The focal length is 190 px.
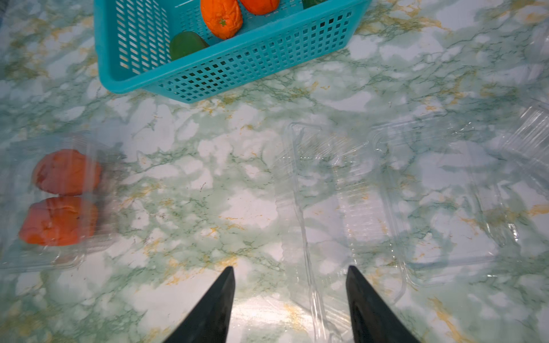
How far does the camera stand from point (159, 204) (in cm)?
29.4

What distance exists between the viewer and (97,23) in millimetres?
238

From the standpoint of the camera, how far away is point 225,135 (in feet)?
0.990

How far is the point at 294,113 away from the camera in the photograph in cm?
29.3

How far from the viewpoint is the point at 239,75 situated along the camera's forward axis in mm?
280

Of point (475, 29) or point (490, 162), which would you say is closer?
point (490, 162)

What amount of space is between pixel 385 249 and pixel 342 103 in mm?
194

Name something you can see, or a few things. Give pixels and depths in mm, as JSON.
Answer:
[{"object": "empty container", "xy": [342, 183], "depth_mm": 264}]

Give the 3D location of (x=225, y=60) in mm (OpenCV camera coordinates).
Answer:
(-72, -124, 237)

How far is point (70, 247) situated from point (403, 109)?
518mm

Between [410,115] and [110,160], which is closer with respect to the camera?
[410,115]

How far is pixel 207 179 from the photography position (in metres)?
0.291

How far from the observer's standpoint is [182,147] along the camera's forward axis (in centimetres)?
30.8

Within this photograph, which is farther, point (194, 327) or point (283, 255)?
point (283, 255)

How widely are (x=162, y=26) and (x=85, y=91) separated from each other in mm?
190

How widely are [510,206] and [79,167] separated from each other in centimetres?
58.3

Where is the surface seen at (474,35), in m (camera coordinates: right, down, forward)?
(0.278, -0.182, 0.280)

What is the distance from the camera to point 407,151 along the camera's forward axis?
26.1 centimetres
